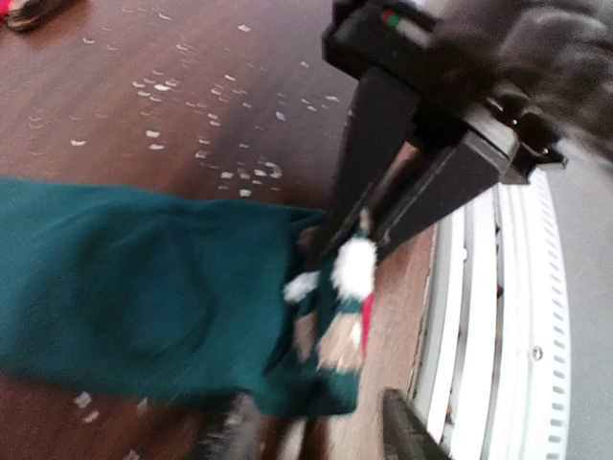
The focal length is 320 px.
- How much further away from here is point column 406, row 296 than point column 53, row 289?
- 6.2 cm.
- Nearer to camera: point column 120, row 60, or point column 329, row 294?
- Point column 329, row 294 is in front.
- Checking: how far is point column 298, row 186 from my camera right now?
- Somewhere near 16.1 cm.
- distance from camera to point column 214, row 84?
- It's 17.6 cm away.
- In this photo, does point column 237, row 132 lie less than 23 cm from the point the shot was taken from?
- yes
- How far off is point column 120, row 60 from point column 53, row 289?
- Estimated: 15.5 cm.
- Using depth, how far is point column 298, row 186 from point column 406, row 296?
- Just about 7.7 cm.
